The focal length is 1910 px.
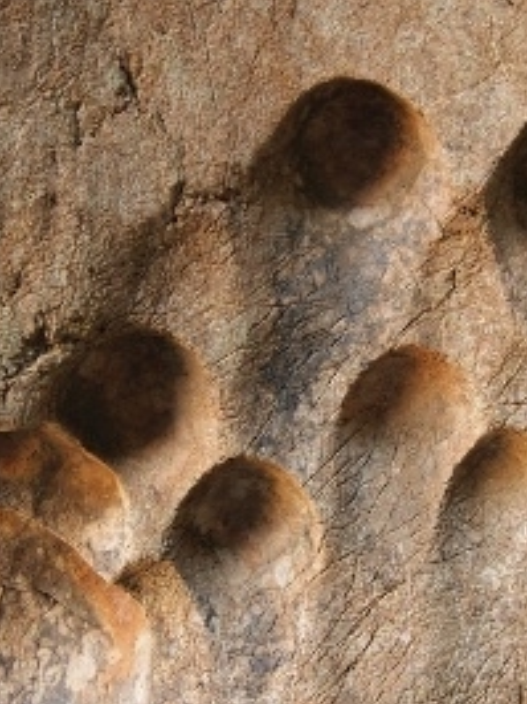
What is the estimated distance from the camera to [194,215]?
39.6 inches

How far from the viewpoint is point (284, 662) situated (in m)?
1.06

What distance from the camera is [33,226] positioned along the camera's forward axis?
3.25 feet

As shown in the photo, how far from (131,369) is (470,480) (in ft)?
0.64

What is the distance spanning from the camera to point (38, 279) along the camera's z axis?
100 cm

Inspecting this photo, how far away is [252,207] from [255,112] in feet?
0.17

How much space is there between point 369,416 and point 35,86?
0.82ft

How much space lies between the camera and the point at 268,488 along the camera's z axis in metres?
1.06

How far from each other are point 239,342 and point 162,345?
44mm

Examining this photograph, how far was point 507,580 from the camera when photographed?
1052 mm

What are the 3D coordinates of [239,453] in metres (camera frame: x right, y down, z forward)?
(-0.01, 0.05, 1.03)

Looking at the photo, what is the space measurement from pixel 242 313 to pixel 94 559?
17cm

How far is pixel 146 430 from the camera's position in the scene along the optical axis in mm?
1048

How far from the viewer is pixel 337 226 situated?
1029 mm

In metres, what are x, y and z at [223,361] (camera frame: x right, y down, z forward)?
(-0.02, 0.01, 1.02)

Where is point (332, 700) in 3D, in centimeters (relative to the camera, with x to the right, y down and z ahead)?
(4, 19, 106)

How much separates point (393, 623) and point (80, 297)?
0.25 meters

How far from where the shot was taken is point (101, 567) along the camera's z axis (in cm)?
106
